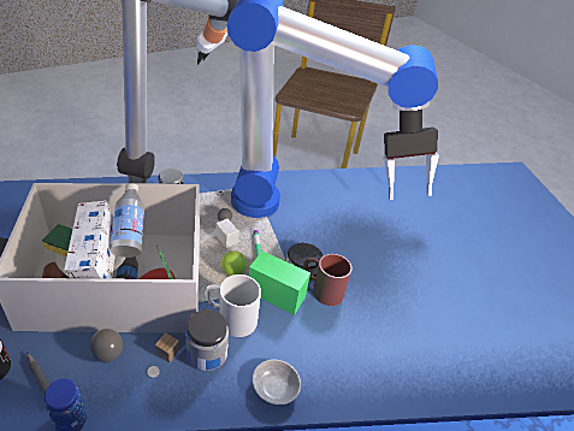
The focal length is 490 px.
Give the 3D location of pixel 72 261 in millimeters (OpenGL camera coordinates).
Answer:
(-415, -92, -897)

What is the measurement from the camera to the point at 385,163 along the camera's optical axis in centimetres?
125.7

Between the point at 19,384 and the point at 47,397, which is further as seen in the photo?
the point at 19,384

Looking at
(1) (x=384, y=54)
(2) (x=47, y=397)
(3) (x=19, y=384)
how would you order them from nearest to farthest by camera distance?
(2) (x=47, y=397) → (3) (x=19, y=384) → (1) (x=384, y=54)

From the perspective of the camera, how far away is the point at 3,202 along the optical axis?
125.7cm

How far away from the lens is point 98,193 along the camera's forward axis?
1117 mm

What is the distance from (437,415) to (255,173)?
646mm

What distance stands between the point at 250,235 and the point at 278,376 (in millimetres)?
397

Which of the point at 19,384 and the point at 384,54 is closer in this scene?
the point at 19,384

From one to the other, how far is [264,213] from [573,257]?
2.521ft

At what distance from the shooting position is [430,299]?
1.20 meters

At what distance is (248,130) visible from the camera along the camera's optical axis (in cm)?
117.8

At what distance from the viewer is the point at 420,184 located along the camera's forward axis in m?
1.52

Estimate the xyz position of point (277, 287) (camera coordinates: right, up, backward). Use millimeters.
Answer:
(-24, -155, -1082)

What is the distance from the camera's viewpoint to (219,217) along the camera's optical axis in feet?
4.20

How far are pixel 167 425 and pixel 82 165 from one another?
2.08 m

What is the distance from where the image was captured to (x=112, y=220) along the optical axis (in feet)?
3.37
